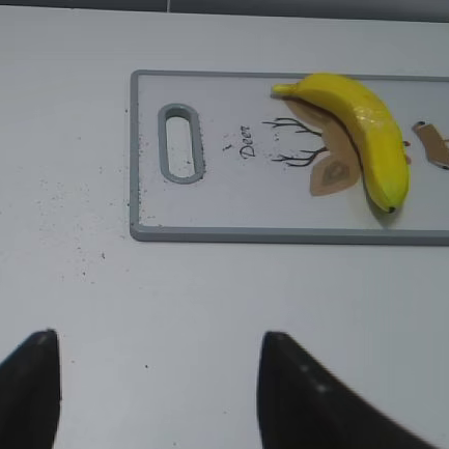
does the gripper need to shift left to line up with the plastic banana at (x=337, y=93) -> No
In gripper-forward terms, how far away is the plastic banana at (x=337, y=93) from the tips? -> Roughly 402 millimetres.
